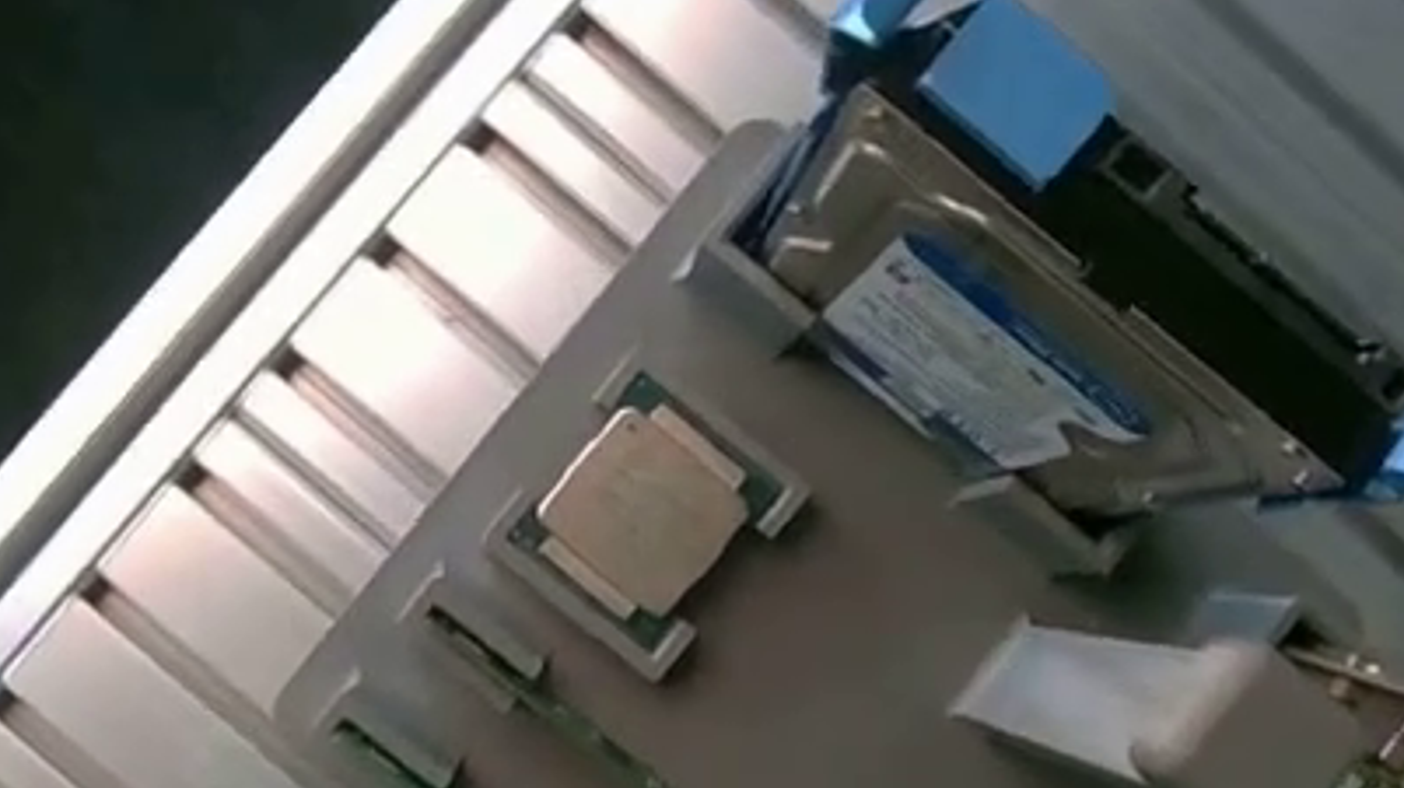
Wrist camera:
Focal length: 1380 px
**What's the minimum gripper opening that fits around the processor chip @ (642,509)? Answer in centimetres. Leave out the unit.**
4.3

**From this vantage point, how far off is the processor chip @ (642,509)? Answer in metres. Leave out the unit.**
0.350

